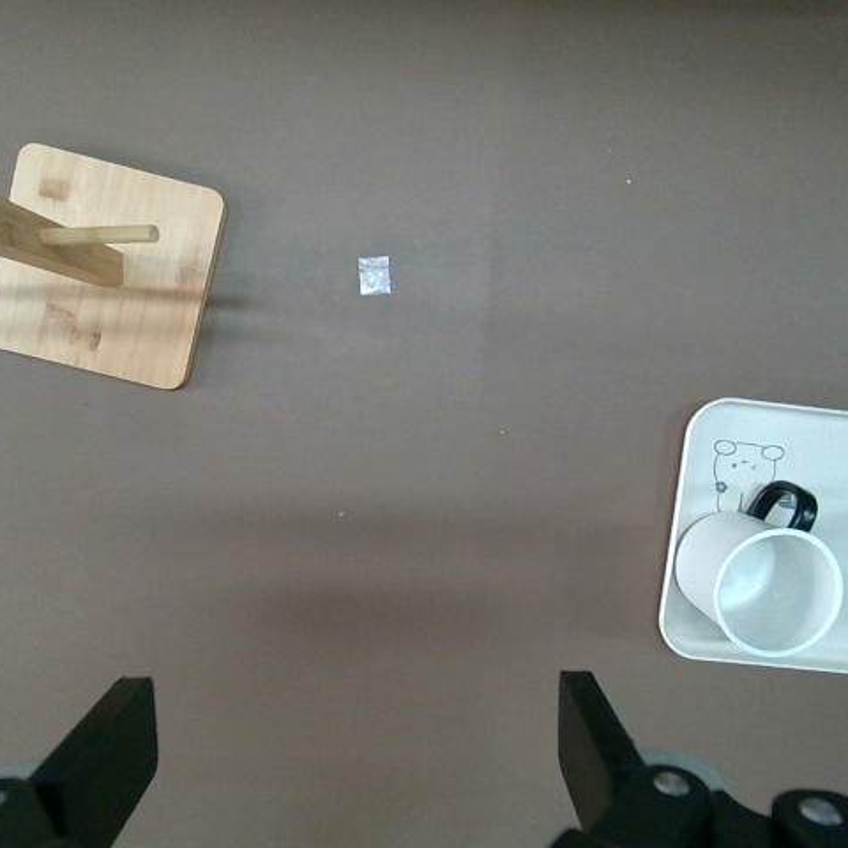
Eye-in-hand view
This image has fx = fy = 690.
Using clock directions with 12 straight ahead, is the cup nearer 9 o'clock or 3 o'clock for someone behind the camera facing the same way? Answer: 3 o'clock
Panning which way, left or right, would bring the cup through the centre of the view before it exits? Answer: right
